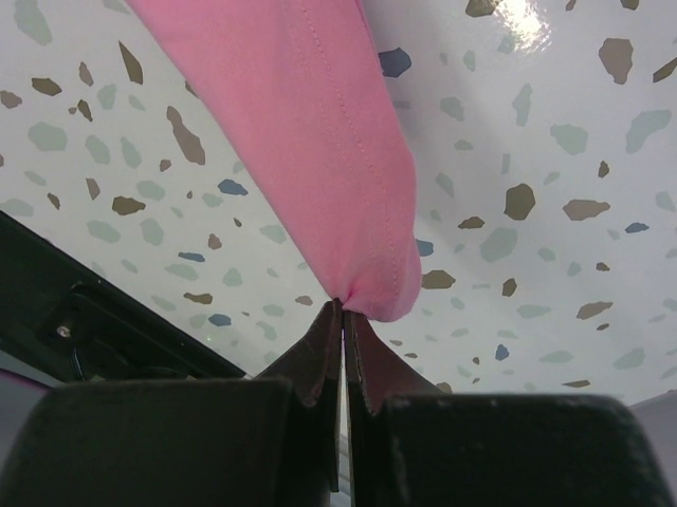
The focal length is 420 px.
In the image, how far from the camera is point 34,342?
0.978 feet

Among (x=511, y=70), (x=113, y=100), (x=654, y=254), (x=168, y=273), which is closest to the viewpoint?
(x=511, y=70)

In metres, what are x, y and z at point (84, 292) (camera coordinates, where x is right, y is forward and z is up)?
(-0.173, 0.272, -0.021)

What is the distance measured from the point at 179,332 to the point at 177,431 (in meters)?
0.29

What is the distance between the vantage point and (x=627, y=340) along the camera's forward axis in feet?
0.88

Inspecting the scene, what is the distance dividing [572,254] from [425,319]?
0.312 feet

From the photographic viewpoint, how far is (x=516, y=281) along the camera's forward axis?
0.25 metres

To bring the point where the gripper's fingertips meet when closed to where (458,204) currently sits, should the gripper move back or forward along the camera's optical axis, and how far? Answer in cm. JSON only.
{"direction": "forward", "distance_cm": 7.1}

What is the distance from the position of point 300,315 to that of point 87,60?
7.10 inches

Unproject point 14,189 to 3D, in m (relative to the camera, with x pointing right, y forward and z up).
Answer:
(-0.192, 0.237, 0.041)

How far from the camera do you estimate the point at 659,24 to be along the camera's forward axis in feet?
0.54

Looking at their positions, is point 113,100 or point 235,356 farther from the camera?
point 235,356

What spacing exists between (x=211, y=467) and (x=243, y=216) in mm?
215

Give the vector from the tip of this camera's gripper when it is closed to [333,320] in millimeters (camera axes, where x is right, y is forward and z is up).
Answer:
(-2, -28, 0)

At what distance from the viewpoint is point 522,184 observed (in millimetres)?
211

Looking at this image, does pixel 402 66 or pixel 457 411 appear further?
pixel 402 66

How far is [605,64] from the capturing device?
0.18 metres

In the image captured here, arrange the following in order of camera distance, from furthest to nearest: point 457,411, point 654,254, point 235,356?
point 235,356, point 654,254, point 457,411

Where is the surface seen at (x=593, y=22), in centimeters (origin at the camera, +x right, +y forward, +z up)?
(10.0, 16.7, 9.7)

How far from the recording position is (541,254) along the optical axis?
0.23 meters

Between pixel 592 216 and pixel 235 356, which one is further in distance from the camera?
pixel 235 356

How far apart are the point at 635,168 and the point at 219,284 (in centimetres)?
24.0

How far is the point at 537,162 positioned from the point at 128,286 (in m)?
0.26

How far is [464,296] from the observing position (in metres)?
0.26

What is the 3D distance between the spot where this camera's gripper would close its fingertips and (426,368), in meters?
0.17

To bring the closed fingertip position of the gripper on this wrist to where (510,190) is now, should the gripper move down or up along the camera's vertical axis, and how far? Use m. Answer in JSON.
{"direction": "up", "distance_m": 0.054}

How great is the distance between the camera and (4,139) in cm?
21.8
